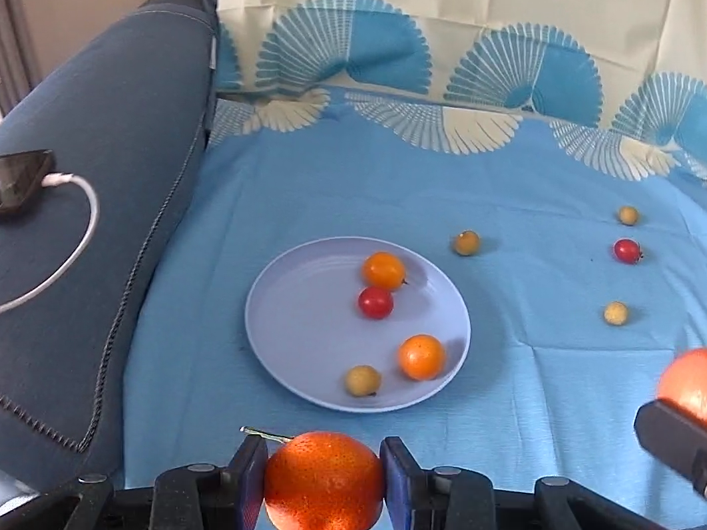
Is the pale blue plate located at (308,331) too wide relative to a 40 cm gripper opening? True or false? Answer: false
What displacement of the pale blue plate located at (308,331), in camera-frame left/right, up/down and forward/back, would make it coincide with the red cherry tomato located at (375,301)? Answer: 5.8 cm right, 2.6 cm up and 0.3 cm forward
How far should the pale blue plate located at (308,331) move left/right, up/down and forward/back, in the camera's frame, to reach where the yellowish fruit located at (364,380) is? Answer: 4.5 cm right, 3.7 cm down and 4.4 cm back
